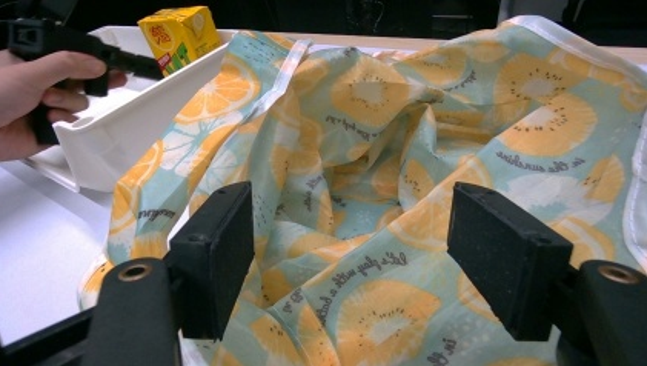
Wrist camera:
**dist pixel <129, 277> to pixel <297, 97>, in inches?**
5.8 inches

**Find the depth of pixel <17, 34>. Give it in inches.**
11.3 inches

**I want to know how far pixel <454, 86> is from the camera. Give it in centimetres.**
23.3 centimetres

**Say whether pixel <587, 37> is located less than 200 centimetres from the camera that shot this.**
yes

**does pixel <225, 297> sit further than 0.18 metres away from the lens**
no

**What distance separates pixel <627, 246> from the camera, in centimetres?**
10.2 centimetres

